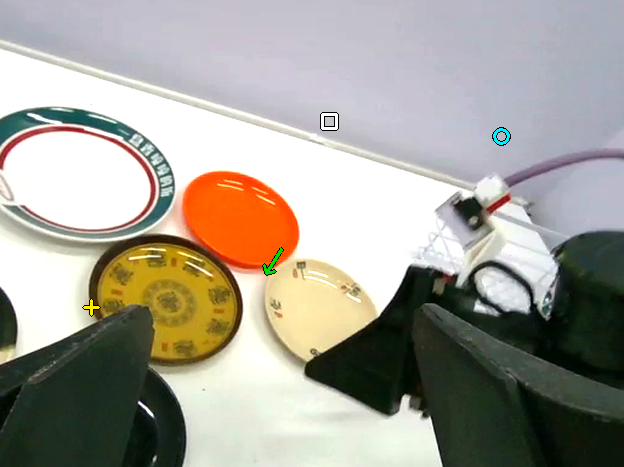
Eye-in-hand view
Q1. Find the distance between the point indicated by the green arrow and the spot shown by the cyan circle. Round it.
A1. about 23 inches

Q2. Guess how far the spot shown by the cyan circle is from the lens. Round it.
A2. about 36 inches

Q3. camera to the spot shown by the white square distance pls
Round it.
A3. about 32 inches

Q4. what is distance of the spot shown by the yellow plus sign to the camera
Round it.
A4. about 16 inches

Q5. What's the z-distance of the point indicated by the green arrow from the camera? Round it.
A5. about 22 inches

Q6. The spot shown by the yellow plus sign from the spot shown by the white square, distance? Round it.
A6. about 21 inches

